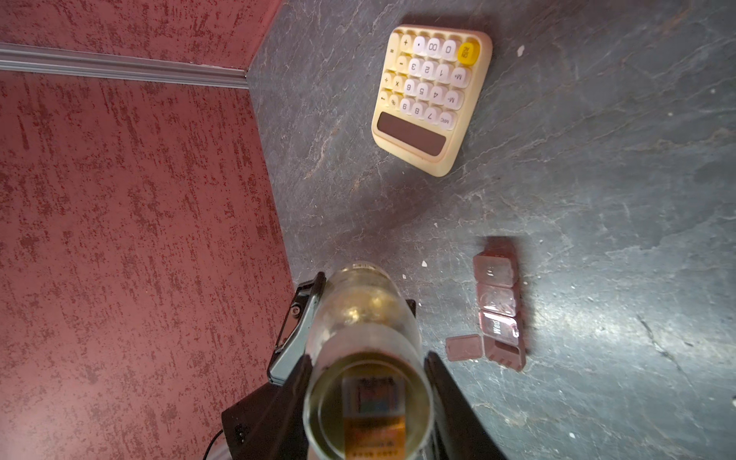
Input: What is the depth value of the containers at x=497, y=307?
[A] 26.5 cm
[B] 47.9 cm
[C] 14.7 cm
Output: [A]
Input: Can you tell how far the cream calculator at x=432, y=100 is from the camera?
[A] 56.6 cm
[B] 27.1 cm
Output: [B]
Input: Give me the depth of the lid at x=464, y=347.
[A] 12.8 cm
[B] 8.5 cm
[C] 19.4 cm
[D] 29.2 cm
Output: [D]
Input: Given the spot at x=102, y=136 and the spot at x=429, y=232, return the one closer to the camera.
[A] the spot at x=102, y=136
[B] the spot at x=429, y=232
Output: [B]
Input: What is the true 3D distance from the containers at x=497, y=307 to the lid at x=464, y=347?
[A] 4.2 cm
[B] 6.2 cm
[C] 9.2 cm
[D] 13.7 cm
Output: [B]
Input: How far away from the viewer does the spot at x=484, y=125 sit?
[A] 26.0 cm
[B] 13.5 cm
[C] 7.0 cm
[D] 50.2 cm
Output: [A]
